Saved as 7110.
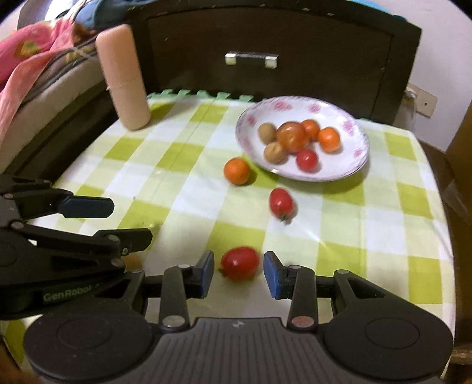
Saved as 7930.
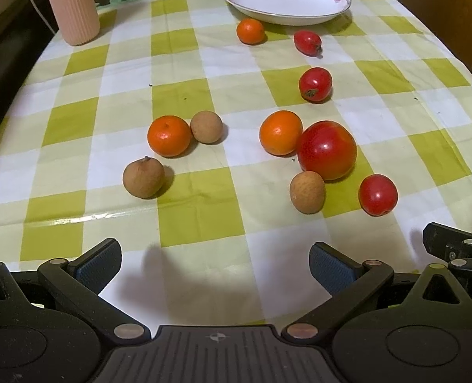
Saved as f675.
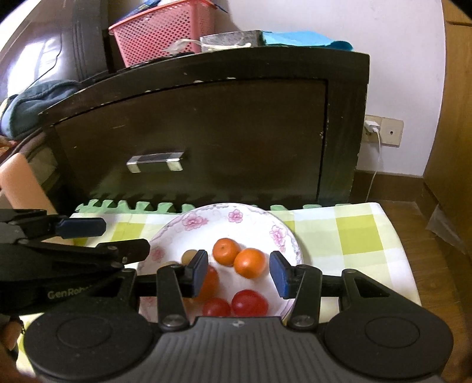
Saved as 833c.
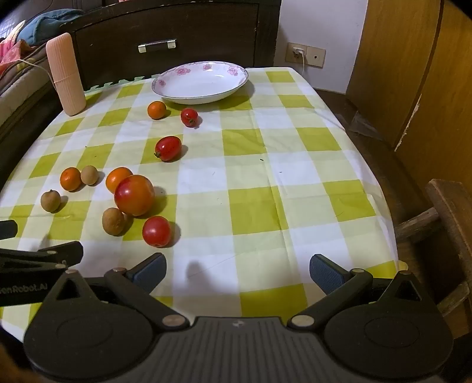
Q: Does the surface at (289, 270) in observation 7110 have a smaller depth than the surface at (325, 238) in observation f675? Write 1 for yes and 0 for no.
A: 1
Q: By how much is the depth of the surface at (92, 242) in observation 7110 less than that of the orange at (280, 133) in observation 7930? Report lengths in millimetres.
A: 110 mm
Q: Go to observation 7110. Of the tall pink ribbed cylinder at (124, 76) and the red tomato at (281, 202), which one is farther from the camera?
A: the tall pink ribbed cylinder
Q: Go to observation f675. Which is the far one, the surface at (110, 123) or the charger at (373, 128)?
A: the charger at (373, 128)
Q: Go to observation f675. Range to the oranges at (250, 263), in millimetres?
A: 216 mm
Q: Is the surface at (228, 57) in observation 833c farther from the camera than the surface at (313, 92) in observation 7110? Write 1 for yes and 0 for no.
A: 1
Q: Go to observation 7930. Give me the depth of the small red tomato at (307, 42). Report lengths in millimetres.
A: 285 mm
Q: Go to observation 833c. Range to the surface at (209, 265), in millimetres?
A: 191 mm
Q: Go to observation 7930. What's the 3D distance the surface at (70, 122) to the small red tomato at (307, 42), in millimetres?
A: 260 mm
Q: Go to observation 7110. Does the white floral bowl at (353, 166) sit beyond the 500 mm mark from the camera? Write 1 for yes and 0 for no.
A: 0
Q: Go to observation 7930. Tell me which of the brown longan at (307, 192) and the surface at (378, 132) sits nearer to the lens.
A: the brown longan at (307, 192)
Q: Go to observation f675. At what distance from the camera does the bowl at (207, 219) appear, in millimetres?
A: 285 mm
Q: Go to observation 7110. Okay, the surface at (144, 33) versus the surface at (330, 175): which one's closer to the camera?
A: the surface at (330, 175)
